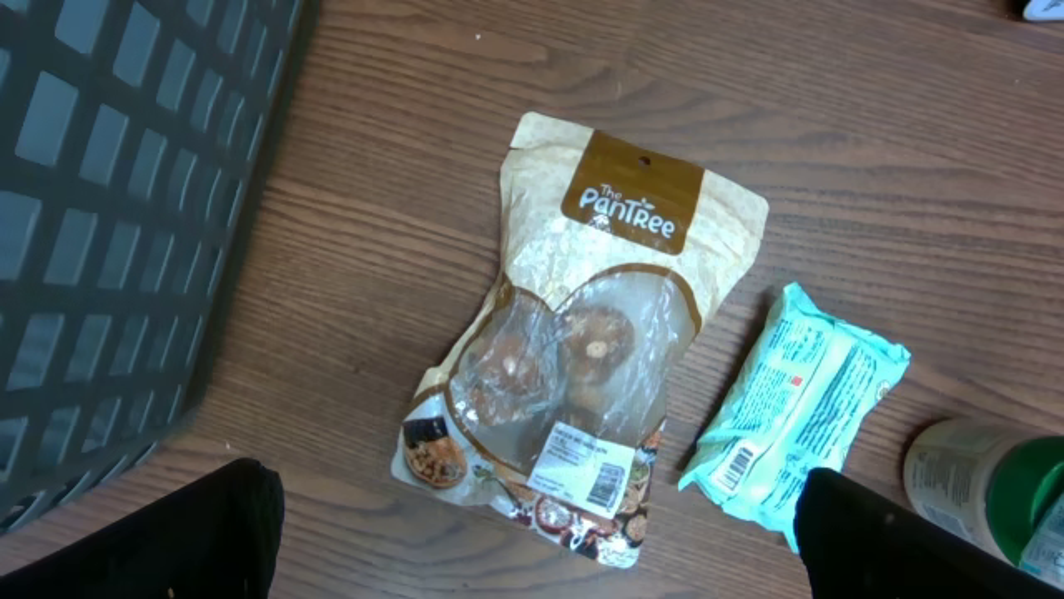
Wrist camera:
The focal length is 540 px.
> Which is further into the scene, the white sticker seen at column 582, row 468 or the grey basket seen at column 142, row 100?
white sticker
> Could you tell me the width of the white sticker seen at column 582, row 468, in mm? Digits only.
46
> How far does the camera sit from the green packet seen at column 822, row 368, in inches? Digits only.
11
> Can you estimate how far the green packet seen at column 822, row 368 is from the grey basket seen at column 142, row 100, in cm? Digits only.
33
